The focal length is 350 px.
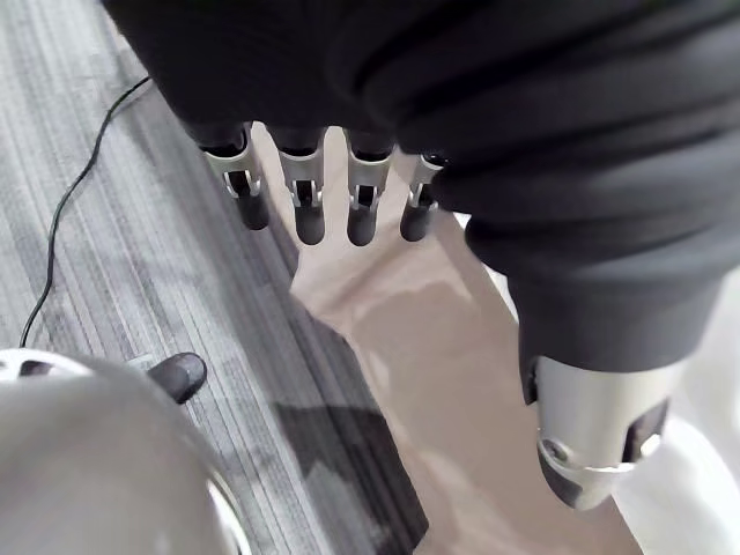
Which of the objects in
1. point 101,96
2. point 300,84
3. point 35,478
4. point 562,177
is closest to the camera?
point 562,177

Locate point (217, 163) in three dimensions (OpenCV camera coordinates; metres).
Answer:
(-0.062, -0.047, 0.133)

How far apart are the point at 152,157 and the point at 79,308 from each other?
27.1 centimetres

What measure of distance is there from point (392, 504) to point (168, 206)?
0.642m

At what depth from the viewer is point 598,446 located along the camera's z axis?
2.97 inches

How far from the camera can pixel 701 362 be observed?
0.618 ft

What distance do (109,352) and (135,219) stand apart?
0.213 meters

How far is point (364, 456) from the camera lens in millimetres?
616

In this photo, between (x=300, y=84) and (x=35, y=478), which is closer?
(x=300, y=84)

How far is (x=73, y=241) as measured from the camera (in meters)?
0.536

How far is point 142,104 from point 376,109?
74.7 centimetres

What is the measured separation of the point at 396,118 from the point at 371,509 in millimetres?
675

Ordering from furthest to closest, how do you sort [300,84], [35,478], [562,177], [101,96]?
[101,96] → [35,478] → [300,84] → [562,177]

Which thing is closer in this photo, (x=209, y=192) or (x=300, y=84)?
(x=300, y=84)

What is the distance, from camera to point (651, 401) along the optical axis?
0.221 ft

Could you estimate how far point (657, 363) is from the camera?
62 mm

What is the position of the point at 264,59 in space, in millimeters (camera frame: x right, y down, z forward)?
(-22, -43, 66)

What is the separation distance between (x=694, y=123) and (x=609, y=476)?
0.250 feet

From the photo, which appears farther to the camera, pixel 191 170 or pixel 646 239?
pixel 191 170

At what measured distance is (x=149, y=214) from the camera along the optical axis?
1.896ft

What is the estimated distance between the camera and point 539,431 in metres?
0.089

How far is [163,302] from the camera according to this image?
0.558 metres

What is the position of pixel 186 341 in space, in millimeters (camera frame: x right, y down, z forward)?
(-308, 85, 557)
